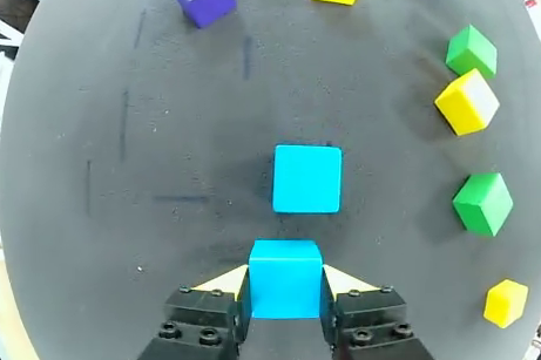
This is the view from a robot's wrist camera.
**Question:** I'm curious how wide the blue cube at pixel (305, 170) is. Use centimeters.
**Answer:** 3.0

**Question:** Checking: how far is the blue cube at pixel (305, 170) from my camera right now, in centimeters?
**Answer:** 11.0

